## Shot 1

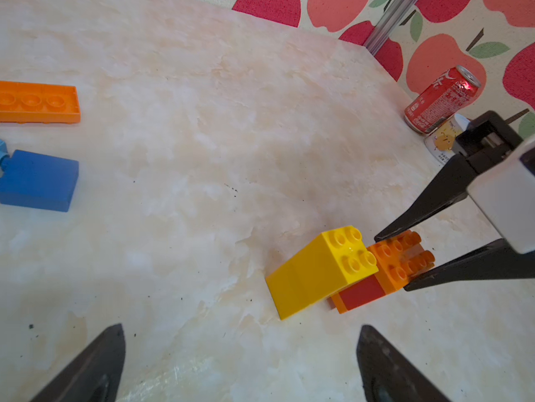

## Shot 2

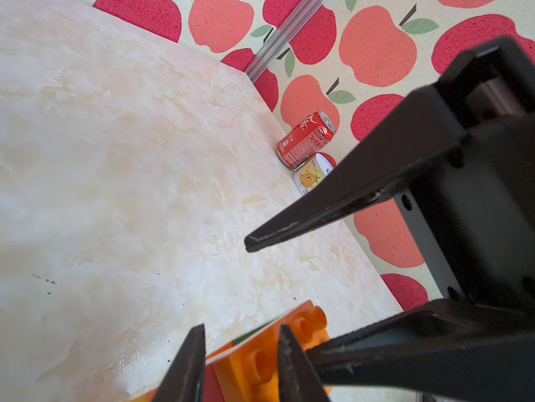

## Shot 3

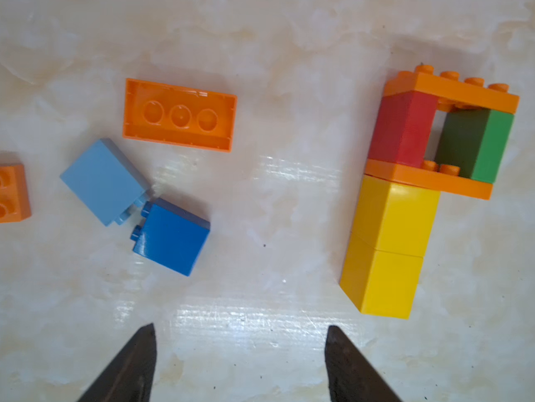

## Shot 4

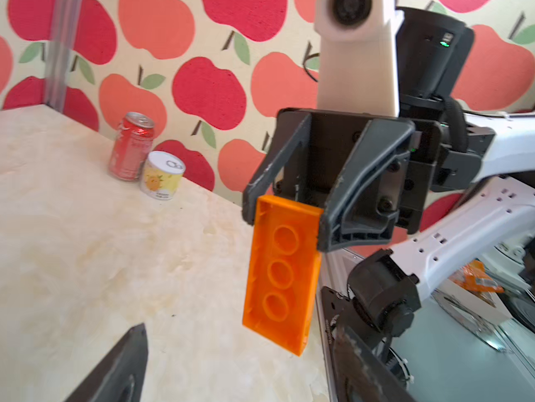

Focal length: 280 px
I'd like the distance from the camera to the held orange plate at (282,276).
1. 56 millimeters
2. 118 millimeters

2

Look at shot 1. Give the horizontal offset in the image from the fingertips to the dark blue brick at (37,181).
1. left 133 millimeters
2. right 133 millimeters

1

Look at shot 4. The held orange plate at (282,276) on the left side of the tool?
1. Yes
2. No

2

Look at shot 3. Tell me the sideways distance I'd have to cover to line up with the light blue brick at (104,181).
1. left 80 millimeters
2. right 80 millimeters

1

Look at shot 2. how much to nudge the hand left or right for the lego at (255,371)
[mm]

right 4 millimeters

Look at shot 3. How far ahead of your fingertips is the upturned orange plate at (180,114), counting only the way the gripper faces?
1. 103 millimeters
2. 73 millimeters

1

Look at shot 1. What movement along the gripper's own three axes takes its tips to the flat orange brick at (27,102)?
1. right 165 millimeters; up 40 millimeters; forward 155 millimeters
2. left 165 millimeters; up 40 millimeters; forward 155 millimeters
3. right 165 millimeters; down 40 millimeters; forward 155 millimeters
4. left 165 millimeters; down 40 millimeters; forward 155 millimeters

2

